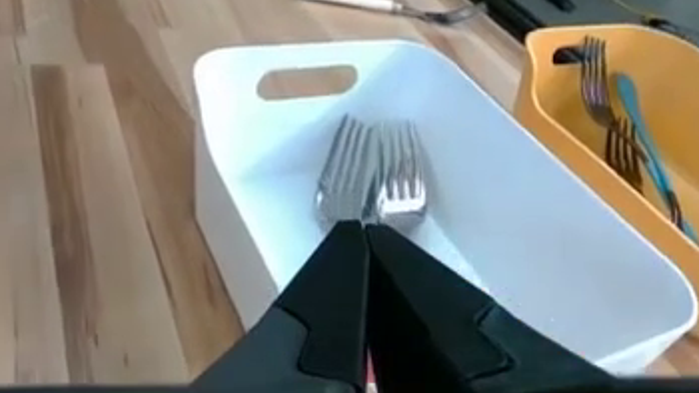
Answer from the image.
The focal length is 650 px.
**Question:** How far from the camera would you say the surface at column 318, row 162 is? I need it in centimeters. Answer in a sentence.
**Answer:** The surface at column 318, row 162 has a depth from the camera of 36.0 centimeters.

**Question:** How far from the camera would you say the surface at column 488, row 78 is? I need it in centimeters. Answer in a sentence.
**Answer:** The surface at column 488, row 78 has a depth from the camera of 51.6 centimeters.

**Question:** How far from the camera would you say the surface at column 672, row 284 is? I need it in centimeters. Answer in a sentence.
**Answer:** The surface at column 672, row 284 has a depth from the camera of 24.8 centimeters.

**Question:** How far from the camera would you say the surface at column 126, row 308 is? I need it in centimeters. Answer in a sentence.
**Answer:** The surface at column 126, row 308 has a depth from the camera of 27.5 centimeters.

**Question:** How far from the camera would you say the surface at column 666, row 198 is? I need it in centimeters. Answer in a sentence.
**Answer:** The surface at column 666, row 198 has a depth from the camera of 39.0 centimeters.

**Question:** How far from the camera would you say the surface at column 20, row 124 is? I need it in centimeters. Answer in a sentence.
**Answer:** The surface at column 20, row 124 has a depth from the camera of 34.5 centimeters.

